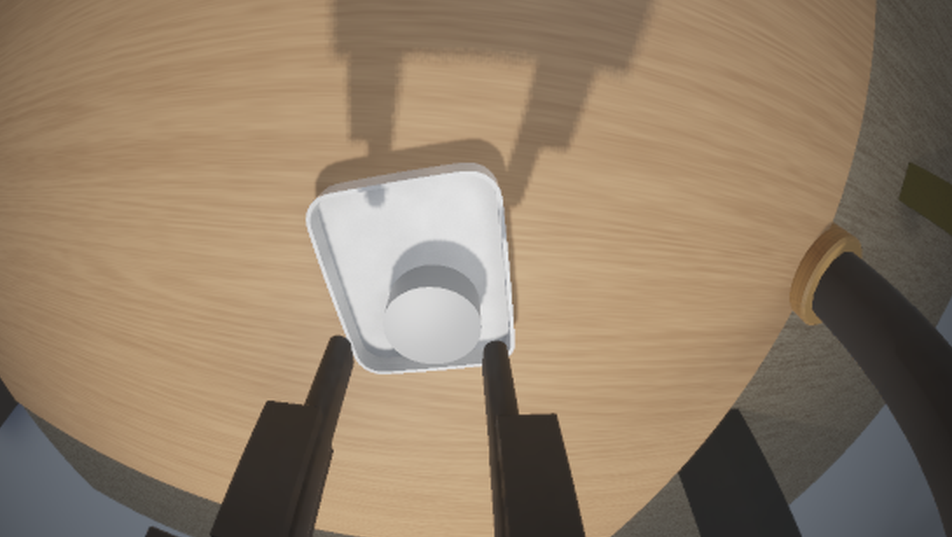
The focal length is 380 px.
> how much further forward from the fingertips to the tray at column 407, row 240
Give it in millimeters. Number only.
70
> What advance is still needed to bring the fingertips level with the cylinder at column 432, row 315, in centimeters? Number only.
4.7
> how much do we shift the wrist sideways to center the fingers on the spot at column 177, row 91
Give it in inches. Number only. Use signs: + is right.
-5.9
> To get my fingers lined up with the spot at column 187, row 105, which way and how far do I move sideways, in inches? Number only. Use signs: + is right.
-5.6
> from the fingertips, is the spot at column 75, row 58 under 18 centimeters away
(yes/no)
No.
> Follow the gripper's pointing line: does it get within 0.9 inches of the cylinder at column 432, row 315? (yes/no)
Yes.
